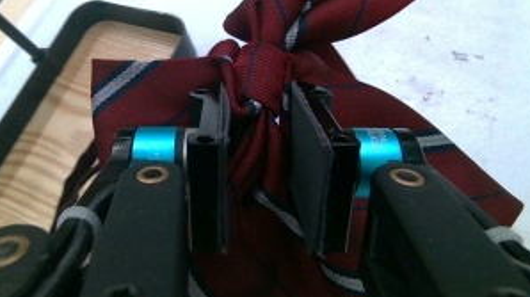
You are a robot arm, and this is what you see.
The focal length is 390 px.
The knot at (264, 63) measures 0.5 in across.
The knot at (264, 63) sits 3.8 in from the camera.
